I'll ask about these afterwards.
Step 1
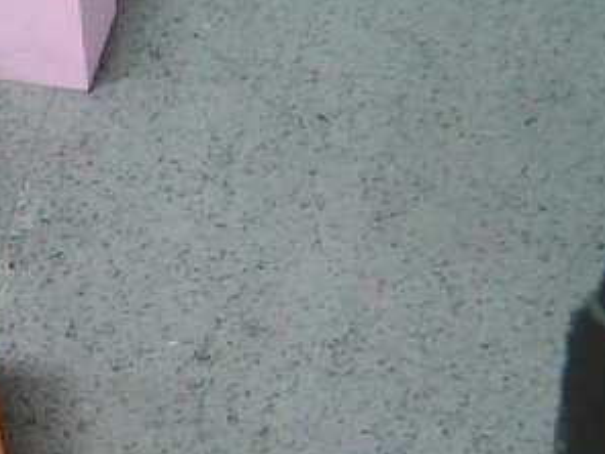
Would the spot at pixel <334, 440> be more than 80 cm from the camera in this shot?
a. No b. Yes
a
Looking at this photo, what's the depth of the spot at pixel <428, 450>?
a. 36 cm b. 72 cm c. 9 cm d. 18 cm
a
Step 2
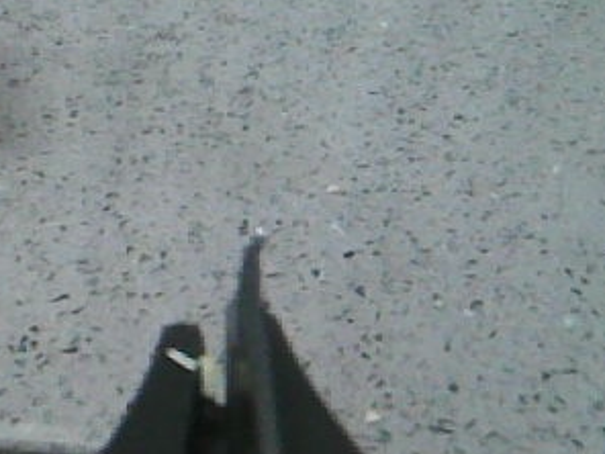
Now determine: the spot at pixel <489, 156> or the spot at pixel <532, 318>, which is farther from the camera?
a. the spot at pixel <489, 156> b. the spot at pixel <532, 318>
a
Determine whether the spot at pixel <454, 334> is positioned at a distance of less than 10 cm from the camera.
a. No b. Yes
a
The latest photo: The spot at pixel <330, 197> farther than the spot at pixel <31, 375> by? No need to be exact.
5 cm
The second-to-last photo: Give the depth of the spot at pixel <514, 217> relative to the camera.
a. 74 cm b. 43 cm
b
